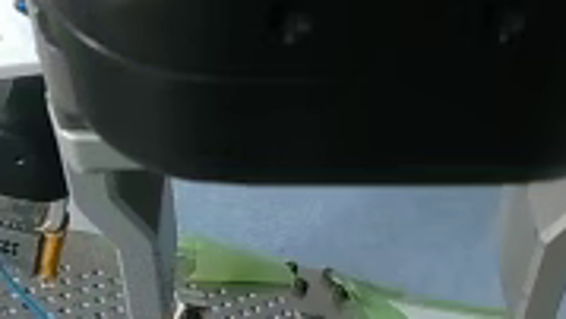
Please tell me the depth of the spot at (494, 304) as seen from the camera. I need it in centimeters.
74.8
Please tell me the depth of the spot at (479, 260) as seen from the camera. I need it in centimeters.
78.4
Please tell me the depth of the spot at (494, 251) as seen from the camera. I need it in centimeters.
80.0
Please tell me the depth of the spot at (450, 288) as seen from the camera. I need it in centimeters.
74.6
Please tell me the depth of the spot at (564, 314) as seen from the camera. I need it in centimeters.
76.8
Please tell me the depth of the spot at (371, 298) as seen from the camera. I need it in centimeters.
67.4
